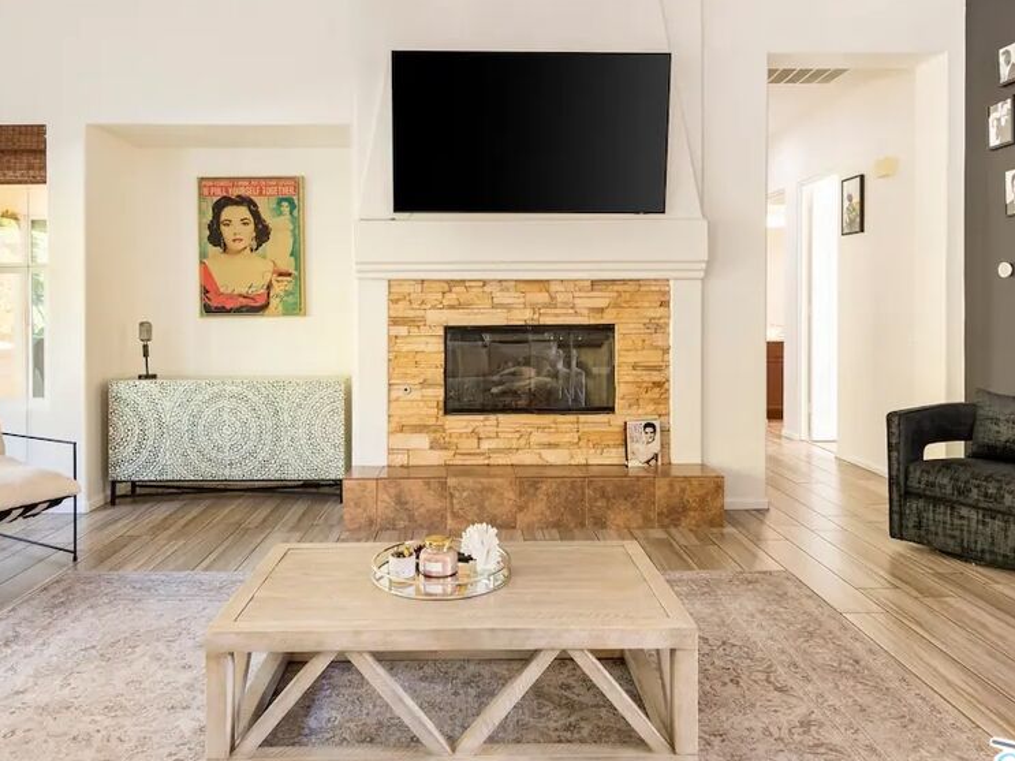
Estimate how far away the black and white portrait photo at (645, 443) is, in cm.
430.1
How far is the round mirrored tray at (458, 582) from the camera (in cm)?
213.5
